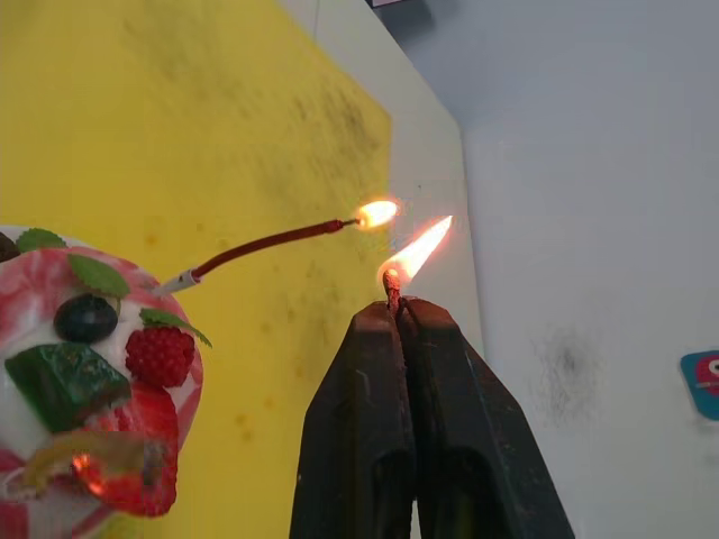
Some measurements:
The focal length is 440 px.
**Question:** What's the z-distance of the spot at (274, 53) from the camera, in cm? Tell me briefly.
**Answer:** The depth of the spot at (274, 53) is 37.6 centimeters.

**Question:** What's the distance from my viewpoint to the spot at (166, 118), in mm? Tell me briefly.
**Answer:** Relative to the camera, the spot at (166, 118) sits at a depth of 262 millimeters.

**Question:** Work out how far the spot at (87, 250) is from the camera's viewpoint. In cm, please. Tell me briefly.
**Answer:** The distance from the camera to the spot at (87, 250) is 14.3 centimeters.

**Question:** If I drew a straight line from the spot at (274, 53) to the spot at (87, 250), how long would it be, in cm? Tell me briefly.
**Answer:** A string stretched from the spot at (274, 53) to the spot at (87, 250) would measure 29.4 centimeters.

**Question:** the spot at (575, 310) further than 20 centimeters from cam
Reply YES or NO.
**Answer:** YES.

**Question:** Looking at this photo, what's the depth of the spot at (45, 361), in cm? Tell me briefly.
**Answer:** In this image, the depth of the spot at (45, 361) is roughly 11.0 centimeters.

